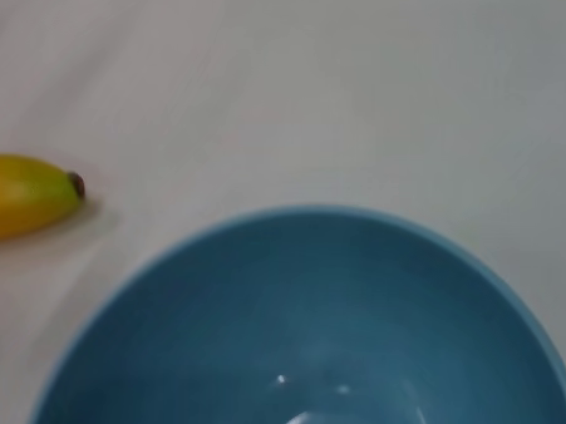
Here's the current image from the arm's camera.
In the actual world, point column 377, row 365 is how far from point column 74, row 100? 20.7 centimetres
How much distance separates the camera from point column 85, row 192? 34.6 centimetres
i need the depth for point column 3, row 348 31.9 centimetres
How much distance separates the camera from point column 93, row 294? 32.0 centimetres
